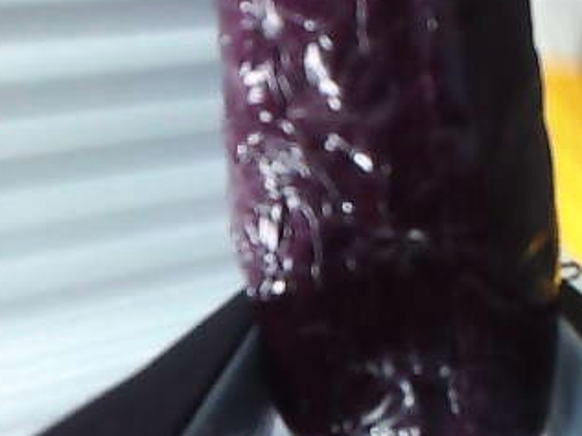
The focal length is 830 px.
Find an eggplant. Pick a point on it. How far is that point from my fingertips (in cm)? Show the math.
Where the fingertips would meet: pixel (413, 291), depth ≈ 13.4 cm
Eggplant: pixel (372, 100), depth ≈ 9.3 cm
Ahead = object depth − fingertip depth = 9.3 − 13.4 = -4.1 cm
Right of the fingertips ≈ -0.5 cm
Down from the fingertips ≈ -2.9 cm
Total distance = √(ahead² + right² + down²) = √((-4.1)² + (-0.5)² + (-2.9)²) = 5.0 cm
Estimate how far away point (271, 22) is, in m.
0.093
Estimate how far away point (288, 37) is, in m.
0.093
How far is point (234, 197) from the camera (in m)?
0.102
